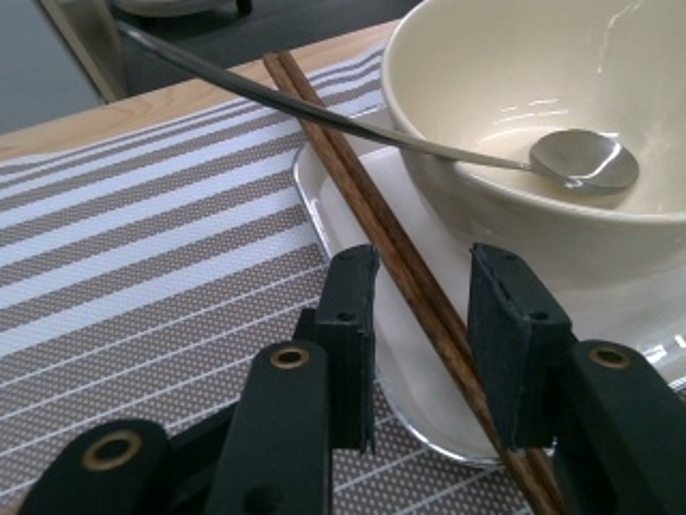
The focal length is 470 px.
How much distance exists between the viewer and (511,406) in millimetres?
70

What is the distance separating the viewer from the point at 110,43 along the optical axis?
144.4cm

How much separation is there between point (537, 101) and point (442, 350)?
0.11 metres

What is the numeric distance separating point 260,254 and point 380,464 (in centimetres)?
9.3

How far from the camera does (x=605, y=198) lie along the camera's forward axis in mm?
168

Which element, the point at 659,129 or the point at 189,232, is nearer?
the point at 659,129

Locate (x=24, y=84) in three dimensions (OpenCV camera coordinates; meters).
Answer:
(-0.751, -0.409, 1.150)

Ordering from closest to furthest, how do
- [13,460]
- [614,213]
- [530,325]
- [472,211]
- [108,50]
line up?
[530,325] < [614,213] < [472,211] < [13,460] < [108,50]

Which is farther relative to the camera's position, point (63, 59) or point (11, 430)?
point (63, 59)

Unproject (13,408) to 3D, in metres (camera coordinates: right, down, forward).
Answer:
(-0.111, 0.051, 0.165)

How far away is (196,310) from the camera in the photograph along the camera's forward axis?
17.8 centimetres

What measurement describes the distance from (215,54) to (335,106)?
140.4 centimetres

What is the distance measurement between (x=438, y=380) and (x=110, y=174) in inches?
7.20

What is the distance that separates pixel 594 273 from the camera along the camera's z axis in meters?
0.12

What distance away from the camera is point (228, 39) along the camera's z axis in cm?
151.1

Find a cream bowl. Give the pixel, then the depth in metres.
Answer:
[672, 129], 0.162 metres

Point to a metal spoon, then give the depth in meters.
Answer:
(575, 162), 0.169 meters

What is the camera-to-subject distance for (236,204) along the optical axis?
207 millimetres

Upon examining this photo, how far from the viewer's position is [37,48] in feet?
3.60
